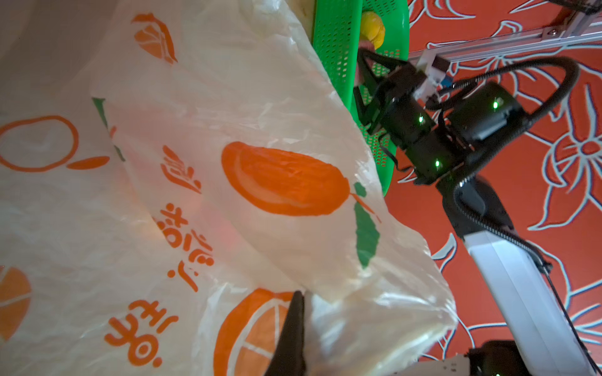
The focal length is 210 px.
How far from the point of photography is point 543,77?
501mm

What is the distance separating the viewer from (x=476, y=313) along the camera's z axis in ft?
1.90

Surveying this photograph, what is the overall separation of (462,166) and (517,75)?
485 mm

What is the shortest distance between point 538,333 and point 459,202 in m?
0.17

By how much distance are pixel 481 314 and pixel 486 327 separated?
3.2cm

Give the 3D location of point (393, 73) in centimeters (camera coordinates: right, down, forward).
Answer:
(11.9, -13.5, 28.2)

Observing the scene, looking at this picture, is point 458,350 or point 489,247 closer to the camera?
point 489,247

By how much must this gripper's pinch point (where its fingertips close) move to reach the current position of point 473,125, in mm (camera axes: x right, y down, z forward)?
(194, -111, 148)

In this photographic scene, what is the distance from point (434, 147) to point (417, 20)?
404 millimetres

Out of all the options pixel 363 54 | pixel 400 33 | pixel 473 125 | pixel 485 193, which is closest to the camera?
pixel 473 125

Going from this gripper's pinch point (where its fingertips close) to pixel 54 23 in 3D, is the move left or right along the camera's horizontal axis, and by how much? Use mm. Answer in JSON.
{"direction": "left", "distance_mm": 166}

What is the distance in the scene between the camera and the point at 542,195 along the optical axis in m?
0.50

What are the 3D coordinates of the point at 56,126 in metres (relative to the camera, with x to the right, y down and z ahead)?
(-0.181, -0.037, 0.153)

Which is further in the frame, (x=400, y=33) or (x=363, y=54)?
(x=400, y=33)

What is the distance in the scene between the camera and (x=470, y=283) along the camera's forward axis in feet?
1.92

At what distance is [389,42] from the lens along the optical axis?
0.47 meters

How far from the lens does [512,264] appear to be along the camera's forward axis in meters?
0.26

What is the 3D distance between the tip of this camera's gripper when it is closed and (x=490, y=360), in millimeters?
364

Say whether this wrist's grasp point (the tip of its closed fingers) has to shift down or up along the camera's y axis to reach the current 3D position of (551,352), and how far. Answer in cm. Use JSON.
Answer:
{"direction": "down", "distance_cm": 13.7}

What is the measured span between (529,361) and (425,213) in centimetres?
42.3

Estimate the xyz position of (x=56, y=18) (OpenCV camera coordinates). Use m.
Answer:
(-0.163, -0.100, 0.138)

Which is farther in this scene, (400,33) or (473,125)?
(400,33)

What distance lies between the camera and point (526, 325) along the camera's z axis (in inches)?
10.05

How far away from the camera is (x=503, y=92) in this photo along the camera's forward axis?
8.99 inches

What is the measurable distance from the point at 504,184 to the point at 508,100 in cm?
44.0

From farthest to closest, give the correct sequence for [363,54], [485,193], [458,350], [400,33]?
[458,350] > [400,33] > [363,54] > [485,193]

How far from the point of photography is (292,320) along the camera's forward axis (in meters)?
0.07
